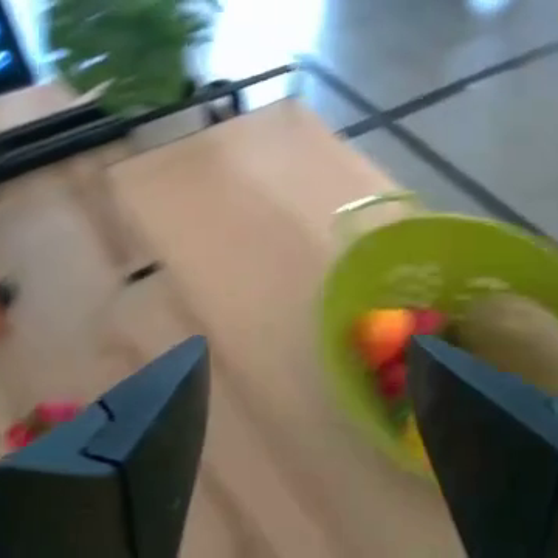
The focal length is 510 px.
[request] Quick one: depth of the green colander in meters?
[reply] 0.30
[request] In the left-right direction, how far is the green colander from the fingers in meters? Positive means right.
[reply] 0.09
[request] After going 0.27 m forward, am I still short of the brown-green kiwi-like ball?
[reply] No
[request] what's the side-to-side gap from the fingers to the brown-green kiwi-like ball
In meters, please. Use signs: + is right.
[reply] 0.13
